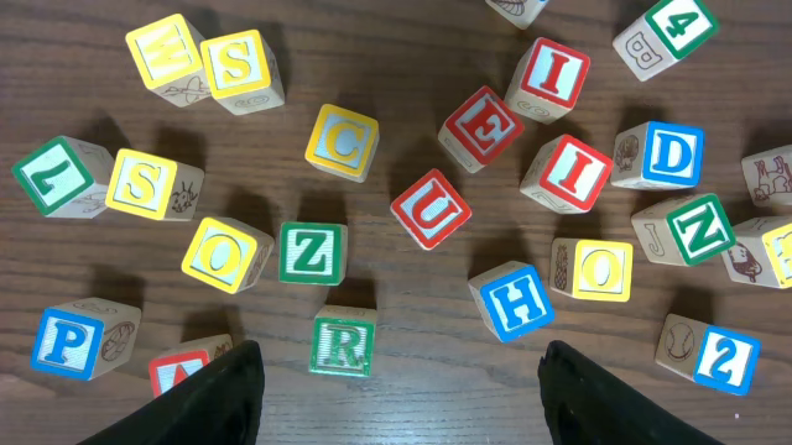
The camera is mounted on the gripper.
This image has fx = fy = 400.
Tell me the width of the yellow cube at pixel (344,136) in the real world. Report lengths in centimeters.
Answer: I'd estimate 3 cm.
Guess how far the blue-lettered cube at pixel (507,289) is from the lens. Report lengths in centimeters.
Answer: Close to 20 cm.
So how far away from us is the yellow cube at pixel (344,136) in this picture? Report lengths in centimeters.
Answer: 20 cm or so.
